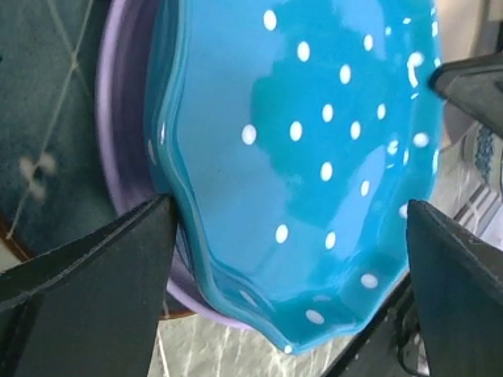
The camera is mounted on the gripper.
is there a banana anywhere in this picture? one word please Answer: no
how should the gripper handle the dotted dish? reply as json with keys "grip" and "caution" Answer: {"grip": "pinch the rim gently", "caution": "the surface looks glossy and may slip"}
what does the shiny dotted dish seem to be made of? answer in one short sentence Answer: it looks like it's made of glossy plastic.
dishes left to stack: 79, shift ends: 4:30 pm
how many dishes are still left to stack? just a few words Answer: 79 dishes
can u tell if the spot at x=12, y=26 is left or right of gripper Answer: left
